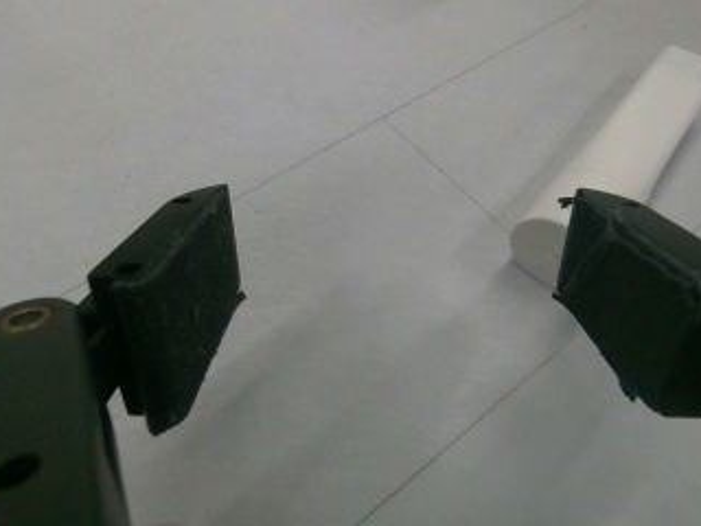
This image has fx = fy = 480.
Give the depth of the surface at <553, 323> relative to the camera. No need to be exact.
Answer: 5 inches
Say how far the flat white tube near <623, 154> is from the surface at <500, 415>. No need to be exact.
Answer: 3 inches
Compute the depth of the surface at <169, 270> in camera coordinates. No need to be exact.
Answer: 3 inches
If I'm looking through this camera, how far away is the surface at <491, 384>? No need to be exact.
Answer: 5 inches
